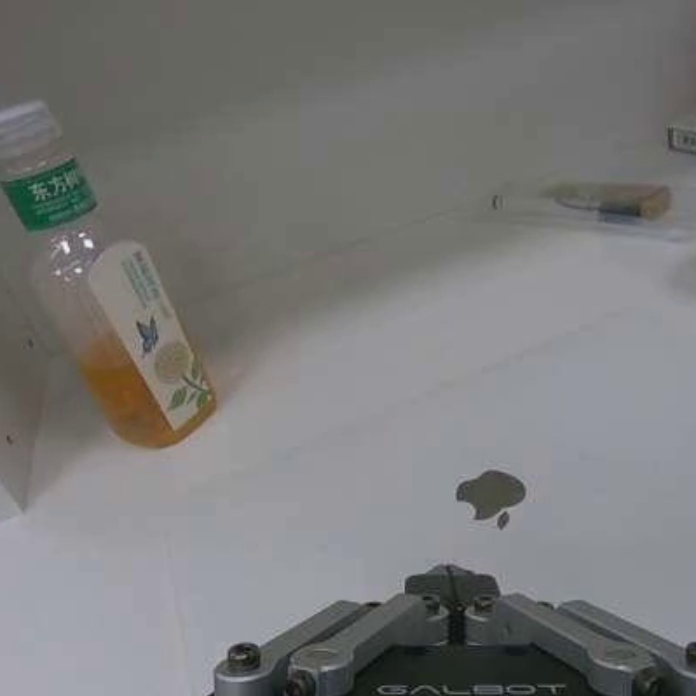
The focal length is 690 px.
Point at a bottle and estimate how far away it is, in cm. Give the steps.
Pixel: (100, 286)
Opposite edges: (10, 109), (176, 440)
Apparent size = sqrt((176 - 10)^2 + (440 - 109)^2) = 370 px
True size: about 20.1 cm
Distance = focal length * true size / apparent size = 690 * 20.1 / 370 = 37.5 cm
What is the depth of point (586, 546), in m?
0.288
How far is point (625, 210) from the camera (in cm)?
55.4
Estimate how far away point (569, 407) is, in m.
0.367
